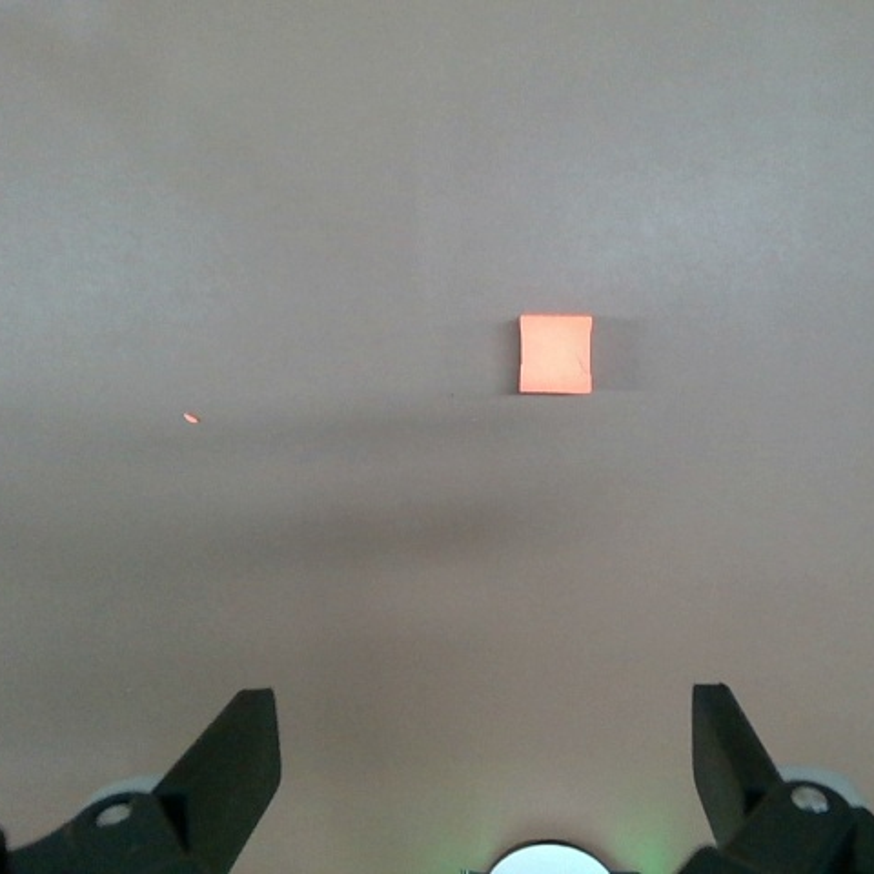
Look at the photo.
How far ahead of the fingertips is the orange block, measured along the gripper's pointing direction? Tell me briefly. -> Looks like 43.2 centimetres.
In which direction and by how much should the end effector translate sideways to align with the orange block? Answer in a sentence. -> It comes to 3.3 centimetres right.
In the image seen by the wrist camera, must the arm shift upward or downward to aim at the orange block? Answer in a sentence. -> Nudge it up.
